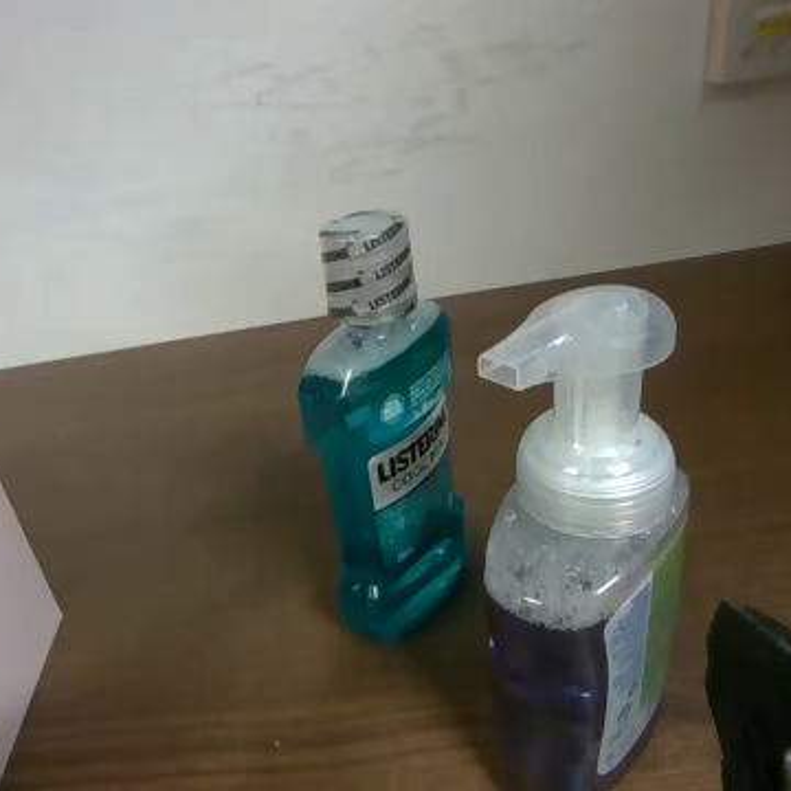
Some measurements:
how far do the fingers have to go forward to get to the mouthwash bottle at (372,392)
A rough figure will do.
About 16 cm

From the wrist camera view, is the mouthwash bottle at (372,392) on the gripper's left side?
No

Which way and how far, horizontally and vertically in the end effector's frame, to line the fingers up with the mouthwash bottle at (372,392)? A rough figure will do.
Right: 2 cm, then down: 3 cm

